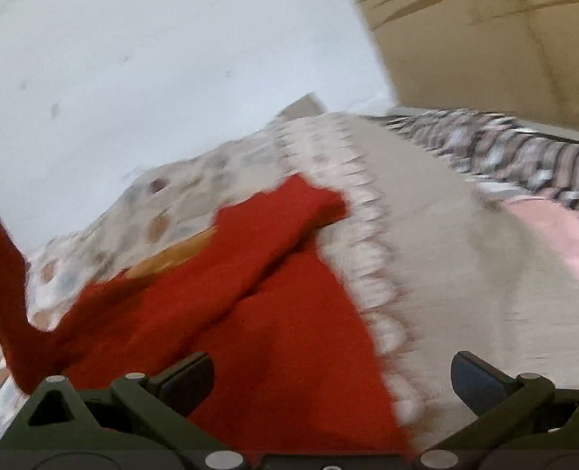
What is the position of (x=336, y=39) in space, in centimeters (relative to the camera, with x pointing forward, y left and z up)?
(140.4, -17.8, 84.1)

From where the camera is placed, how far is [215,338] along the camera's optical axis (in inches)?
10.97

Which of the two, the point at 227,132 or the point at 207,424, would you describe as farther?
the point at 227,132

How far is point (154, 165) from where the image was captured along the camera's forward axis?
152.5 centimetres

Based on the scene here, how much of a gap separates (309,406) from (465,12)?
0.957 metres

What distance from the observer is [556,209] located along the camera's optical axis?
0.280 meters

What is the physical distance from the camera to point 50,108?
4.491ft

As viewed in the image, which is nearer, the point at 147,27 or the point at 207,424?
the point at 207,424

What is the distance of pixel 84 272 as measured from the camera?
65.7cm

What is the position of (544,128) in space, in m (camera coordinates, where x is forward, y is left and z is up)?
(0.600, -0.513, 0.235)

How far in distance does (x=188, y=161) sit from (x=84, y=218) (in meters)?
1.028

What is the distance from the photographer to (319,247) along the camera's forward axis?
36.5 cm

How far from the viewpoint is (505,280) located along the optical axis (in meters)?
0.206

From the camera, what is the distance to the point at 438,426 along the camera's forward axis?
142mm

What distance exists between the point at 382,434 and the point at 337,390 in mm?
37

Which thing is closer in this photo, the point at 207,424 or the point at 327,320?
the point at 207,424

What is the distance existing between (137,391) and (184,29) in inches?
63.45
